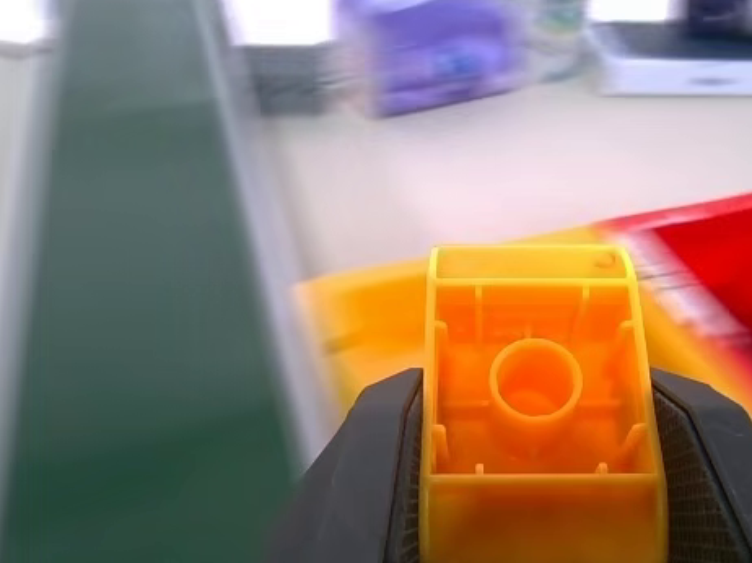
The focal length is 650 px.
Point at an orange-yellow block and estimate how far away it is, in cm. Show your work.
Position in the image: (542, 526)
Endpoints: (424, 439), (657, 437)
Apparent size = sqrt((657 - 424)**2 + (439 - 437)**2) = 233 px
True size ~ 2.9 cm
Distance = focal length * true size / apparent size = 650 * 2.9 / 233 = 8.1 cm
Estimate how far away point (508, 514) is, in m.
0.075
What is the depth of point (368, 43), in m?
0.444
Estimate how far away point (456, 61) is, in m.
0.460
